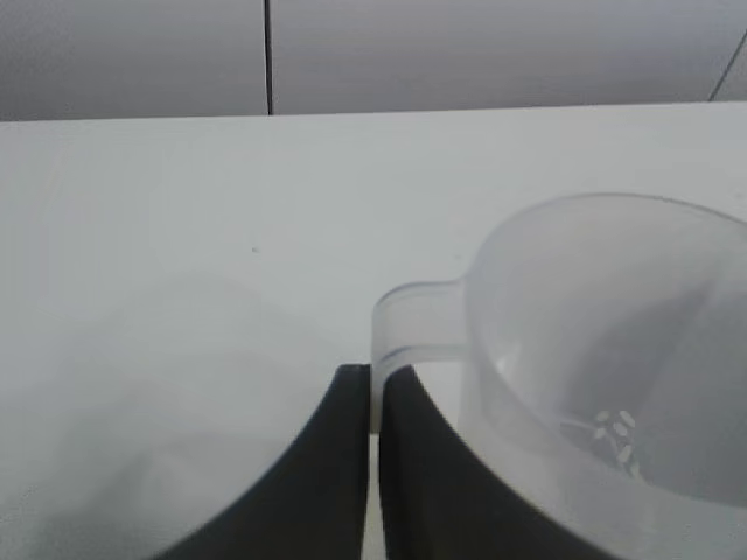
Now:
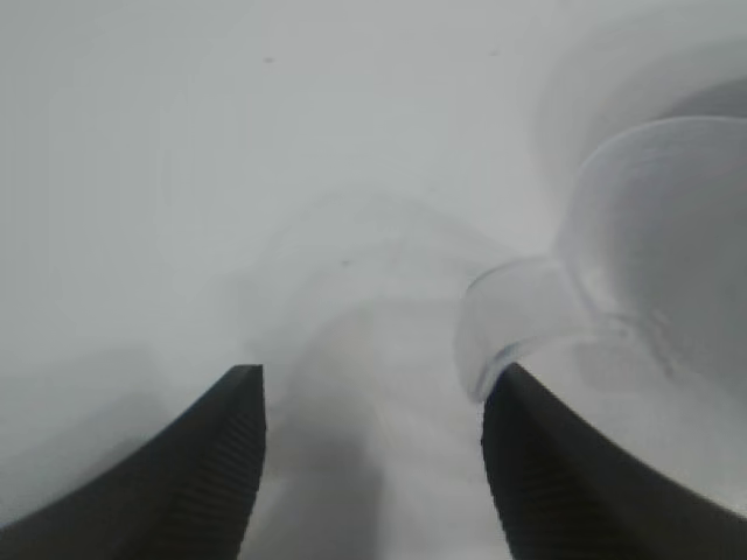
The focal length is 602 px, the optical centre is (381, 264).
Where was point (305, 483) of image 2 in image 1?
out of view
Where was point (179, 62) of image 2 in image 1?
[165, 255]
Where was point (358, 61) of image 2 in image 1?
[334, 265]
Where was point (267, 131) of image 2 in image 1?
[243, 331]
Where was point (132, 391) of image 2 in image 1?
out of view
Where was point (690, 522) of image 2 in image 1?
on the gripper
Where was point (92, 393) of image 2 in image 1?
out of view
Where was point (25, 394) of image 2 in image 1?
out of view
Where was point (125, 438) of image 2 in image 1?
out of view
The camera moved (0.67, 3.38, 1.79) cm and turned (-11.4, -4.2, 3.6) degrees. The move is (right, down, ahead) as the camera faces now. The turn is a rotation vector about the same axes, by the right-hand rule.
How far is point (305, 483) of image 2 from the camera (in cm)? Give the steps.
Match in image 1: out of view, so can't triangulate
Depth ≈ 16.9 cm
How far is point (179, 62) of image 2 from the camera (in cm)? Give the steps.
Match in image 1: (165, 255)
Lens distortion: small
Without the rotation = (165, 255) rotated by (11.4, 4.2, -3.6) degrees = (206, 147)
Disparity in y = 147 − 62 = 85 px
Pixels from centre = 147 − 264 = -117 px
Depth = (focal length × move down − pixels from centre × move ahead) ÷ disparity = (602 × 3.38 − (-117) × 1.79) ÷ 85 = (2034.76 − (-209.43)) ÷ 85 = 2244.19 ÷ 85 = 26.4 cm
